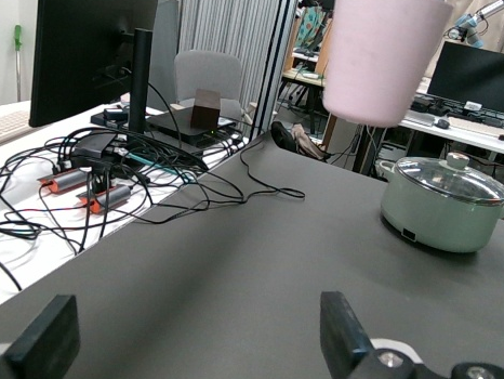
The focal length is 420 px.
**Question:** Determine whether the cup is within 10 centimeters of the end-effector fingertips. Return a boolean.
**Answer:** False

